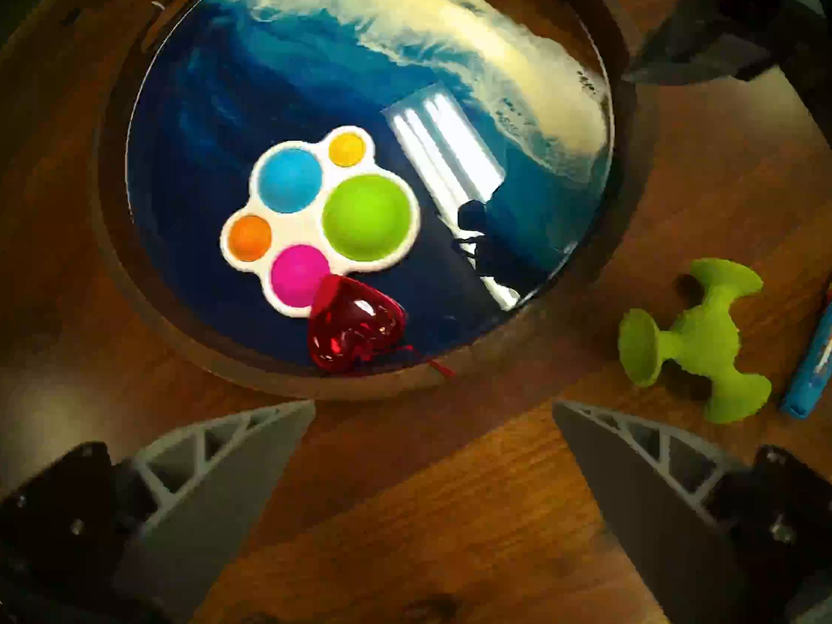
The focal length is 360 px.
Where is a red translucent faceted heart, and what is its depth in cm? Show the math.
Position in the image: (353, 325)
Endpoints: (309, 318), (400, 340)
Apparent size = √((400 - 309)² + (340 - 318)²) = 94 px
Actual size ≈ 6.0 cm
Distance from the camera = focal length × actual size / apparent size = 360 × 6.0 / 94 = 23.0 cm
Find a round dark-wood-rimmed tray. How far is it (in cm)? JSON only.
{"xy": [193, 275], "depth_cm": 25.5}
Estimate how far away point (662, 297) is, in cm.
25.7
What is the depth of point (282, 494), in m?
0.26
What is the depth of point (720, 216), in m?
0.26
